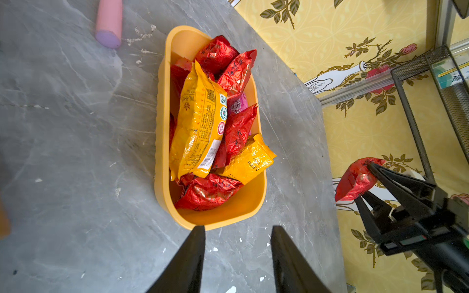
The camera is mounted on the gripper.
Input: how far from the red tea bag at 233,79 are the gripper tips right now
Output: 19.4 centimetres, roughly.
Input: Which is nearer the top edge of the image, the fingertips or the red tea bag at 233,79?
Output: The red tea bag at 233,79 is closer to the top edge than the fingertips.
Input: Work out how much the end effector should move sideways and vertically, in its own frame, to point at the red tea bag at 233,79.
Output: Shift 0.2 centimetres left and 5.7 centimetres up.
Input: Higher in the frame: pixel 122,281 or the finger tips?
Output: The finger tips are higher in the frame.
